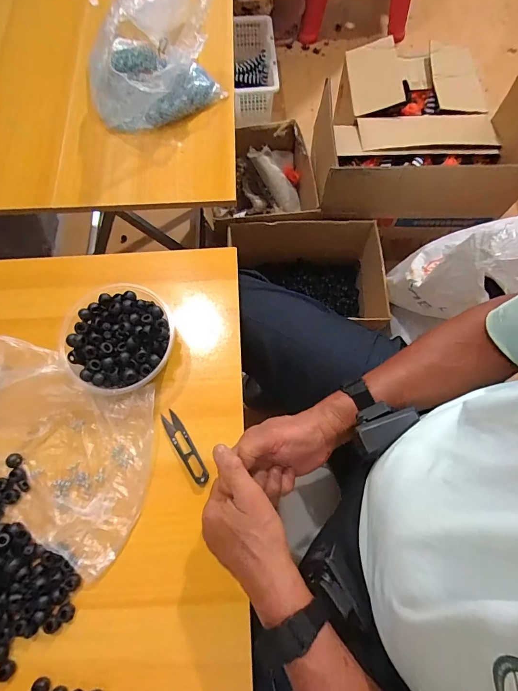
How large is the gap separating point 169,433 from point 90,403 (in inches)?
4.36

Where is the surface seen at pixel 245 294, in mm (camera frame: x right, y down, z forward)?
(-20, -76, 545)

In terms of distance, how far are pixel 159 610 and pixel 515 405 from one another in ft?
1.391

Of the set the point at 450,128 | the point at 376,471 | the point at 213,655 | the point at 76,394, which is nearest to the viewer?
the point at 376,471

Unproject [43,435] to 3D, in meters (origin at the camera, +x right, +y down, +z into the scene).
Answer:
(-0.280, 0.117, 0.469)

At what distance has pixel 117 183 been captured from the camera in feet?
1.932

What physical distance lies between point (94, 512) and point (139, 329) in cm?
22.9

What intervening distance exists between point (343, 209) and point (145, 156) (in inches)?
19.48

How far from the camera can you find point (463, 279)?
1.884 feet

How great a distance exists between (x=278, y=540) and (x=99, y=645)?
26.1 cm

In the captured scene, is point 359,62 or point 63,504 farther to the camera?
point 359,62

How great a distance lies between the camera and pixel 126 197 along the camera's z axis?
0.582 m

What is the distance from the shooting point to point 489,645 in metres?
0.209

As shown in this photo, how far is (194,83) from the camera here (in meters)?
0.616

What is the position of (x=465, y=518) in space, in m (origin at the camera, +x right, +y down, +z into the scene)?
(0.140, 0.117, 0.244)

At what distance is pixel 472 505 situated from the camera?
0.805 ft

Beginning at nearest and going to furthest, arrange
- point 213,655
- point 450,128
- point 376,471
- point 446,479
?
1. point 446,479
2. point 376,471
3. point 213,655
4. point 450,128

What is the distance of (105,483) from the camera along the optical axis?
1.474 feet

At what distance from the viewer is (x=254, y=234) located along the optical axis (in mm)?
918

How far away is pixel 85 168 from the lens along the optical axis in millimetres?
589

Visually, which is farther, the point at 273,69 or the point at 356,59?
the point at 273,69

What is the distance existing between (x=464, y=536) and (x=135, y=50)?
0.837m

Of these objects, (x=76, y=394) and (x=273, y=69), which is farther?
(x=273, y=69)
